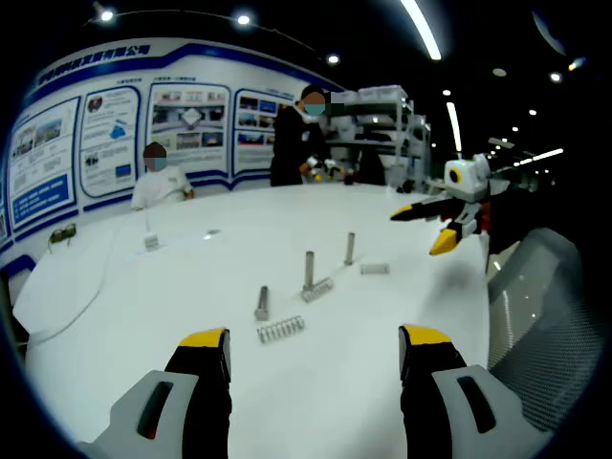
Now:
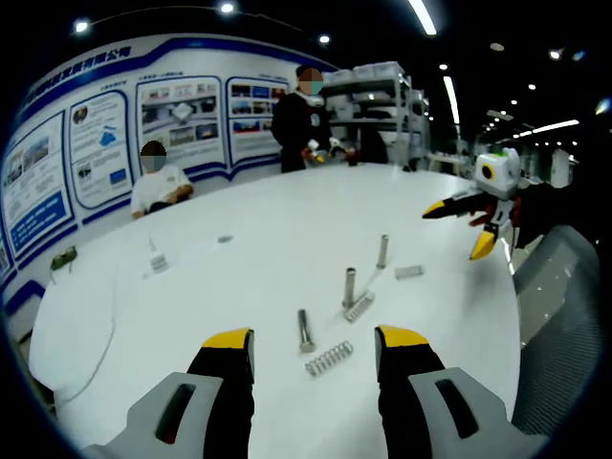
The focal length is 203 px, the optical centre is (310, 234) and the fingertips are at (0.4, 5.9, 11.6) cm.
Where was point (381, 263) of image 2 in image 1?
[348, 259]
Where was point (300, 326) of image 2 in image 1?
[260, 299]
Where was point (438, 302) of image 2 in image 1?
[399, 295]
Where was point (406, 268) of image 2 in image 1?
[372, 265]
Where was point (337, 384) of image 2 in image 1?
[286, 352]
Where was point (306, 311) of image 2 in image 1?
[268, 288]
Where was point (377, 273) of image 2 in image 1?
[343, 268]
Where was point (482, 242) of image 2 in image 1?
[443, 238]
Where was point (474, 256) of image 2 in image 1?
[434, 251]
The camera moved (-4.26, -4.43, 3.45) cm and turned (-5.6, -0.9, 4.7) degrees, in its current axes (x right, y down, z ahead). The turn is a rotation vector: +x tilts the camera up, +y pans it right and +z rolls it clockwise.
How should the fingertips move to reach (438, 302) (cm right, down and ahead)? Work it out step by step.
Match in image 1: (399, 295)
Lens distortion: too large to triangulate
Depth by eye: about 23.6 cm
Right of the camera: about 18.2 cm
Down from the camera: about 9.7 cm
Offset = (right, down, depth) - fingertips = (18.2, 9.7, 23.6) - (0.4, 5.9, 11.6) = (17.8, 3.8, 12.0) cm
Between the fingers? no
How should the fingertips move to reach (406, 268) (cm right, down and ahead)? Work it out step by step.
Match in image 1: (372, 265)
Lens distortion: too large to triangulate
Depth by eye: about 30.1 cm
Right of the camera: about 15.7 cm
Down from the camera: about 5.5 cm
Offset = (right, down, depth) - fingertips = (15.7, 5.5, 30.1) - (0.4, 5.9, 11.6) = (15.3, -0.4, 18.5) cm
Between the fingers? no
